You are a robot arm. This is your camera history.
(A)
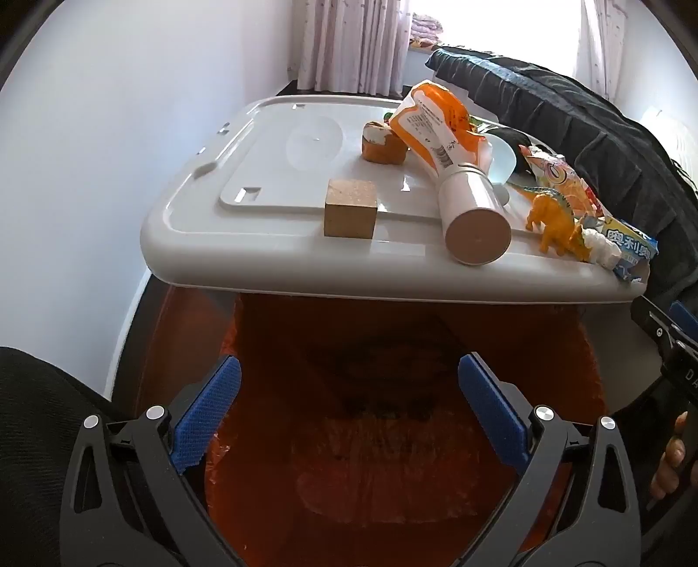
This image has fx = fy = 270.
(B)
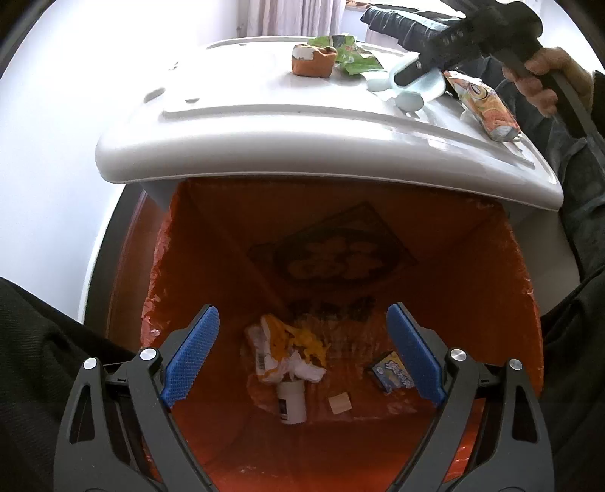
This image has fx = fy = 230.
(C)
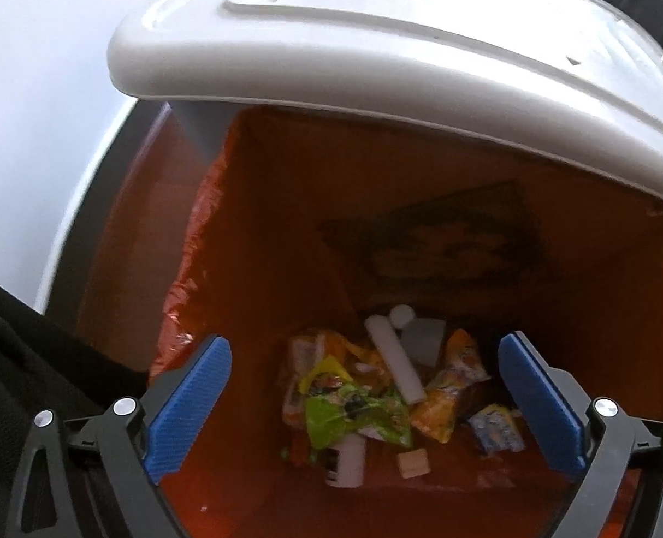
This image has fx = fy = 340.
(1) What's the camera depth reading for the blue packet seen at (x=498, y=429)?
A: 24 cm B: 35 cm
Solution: B
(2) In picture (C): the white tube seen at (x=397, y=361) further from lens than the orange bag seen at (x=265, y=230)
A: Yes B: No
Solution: A
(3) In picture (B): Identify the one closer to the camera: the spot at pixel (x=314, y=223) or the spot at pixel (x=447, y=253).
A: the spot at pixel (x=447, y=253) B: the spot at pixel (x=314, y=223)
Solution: B
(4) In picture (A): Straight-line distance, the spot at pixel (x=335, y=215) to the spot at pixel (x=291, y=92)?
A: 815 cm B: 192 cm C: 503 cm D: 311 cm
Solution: B
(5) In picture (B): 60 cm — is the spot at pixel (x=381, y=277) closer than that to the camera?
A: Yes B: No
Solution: A
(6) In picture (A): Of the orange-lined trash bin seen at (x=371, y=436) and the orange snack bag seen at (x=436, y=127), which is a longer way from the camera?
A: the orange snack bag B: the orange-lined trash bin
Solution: B
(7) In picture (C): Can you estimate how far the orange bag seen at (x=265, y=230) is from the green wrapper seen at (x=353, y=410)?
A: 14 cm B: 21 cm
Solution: B
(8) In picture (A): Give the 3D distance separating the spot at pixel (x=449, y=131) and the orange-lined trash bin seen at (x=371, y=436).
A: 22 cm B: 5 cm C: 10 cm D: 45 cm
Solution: D
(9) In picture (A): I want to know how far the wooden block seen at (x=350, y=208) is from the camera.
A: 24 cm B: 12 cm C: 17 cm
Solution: C
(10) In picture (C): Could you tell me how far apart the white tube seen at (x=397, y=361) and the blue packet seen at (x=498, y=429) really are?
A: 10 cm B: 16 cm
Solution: B
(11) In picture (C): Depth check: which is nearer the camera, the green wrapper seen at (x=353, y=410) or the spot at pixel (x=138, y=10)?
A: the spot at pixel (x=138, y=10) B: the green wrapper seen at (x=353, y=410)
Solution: A
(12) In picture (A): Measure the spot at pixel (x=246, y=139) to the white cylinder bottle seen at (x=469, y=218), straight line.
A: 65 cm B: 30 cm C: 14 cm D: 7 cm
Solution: B
